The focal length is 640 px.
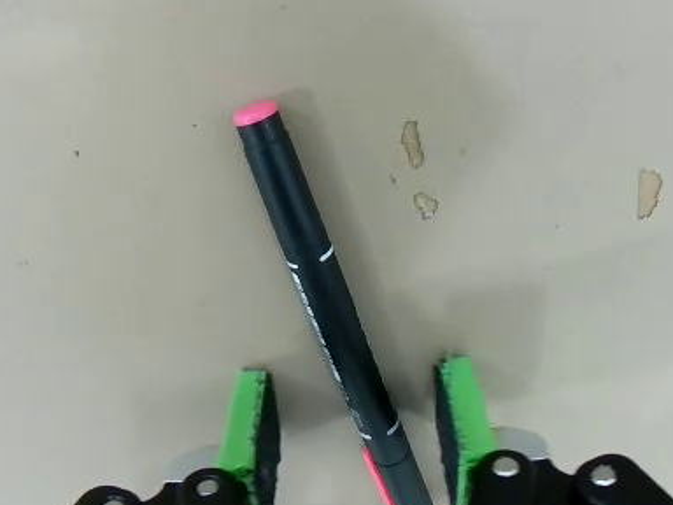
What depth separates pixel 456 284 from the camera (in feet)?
0.481

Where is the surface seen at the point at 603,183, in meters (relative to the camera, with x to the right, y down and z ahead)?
(0.061, -0.016, 0.136)

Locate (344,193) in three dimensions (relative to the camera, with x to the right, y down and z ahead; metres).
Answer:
(0.002, -0.013, 0.135)

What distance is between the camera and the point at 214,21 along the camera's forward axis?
11.7cm

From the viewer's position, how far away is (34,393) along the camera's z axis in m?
0.158

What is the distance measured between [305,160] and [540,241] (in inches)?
2.26

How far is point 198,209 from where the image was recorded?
135mm

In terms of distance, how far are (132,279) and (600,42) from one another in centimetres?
11.7

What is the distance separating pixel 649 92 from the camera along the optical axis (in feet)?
0.416

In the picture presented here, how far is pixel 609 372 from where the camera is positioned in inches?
6.36

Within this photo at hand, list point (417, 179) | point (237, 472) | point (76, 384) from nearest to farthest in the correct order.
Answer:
1. point (237, 472)
2. point (417, 179)
3. point (76, 384)

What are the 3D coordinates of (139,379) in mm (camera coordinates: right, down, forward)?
(-51, 33, 156)

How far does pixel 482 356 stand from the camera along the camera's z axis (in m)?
0.156

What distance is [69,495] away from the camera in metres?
0.177

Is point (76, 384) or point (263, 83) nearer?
point (263, 83)

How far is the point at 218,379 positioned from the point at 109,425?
1.44 inches

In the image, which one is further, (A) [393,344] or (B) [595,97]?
(A) [393,344]

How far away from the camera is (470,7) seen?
0.118m

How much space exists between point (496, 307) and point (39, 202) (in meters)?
0.110

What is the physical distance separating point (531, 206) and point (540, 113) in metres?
0.022

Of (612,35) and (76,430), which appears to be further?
(76,430)

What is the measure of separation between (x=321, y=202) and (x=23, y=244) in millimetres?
71

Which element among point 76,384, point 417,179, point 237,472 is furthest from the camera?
point 76,384
